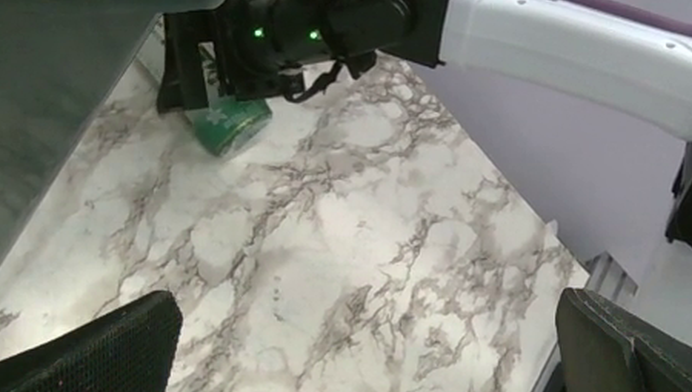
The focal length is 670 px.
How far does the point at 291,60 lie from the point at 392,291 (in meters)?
0.26

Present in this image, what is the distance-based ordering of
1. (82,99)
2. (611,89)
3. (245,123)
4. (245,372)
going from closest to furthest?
(82,99), (611,89), (245,372), (245,123)

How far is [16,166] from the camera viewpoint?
303mm

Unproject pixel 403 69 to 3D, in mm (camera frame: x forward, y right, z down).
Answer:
(848, 74, -159)

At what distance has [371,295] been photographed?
645 mm

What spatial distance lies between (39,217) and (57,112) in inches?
10.68

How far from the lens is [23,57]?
224 mm

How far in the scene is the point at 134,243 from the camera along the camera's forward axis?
54.4 cm

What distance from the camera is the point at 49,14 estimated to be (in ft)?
0.68

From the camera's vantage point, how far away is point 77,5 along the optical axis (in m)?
0.20

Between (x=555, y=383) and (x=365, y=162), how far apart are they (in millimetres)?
325

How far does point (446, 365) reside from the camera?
0.65 m

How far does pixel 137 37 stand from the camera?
24.9 cm

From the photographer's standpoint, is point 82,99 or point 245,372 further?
point 245,372

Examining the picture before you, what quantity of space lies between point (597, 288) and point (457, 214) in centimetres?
22.9

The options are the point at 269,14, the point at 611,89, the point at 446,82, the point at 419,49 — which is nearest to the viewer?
the point at 611,89

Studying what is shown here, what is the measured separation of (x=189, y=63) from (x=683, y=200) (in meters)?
0.38

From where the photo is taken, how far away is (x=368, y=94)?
31.03 inches

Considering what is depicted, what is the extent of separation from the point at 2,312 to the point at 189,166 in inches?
7.83

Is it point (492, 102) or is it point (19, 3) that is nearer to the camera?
point (19, 3)

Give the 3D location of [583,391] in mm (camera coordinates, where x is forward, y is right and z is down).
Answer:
(126, 47, 38)

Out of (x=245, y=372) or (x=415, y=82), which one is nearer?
(x=245, y=372)

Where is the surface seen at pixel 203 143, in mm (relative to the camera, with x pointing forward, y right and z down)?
(617, -127, -47)
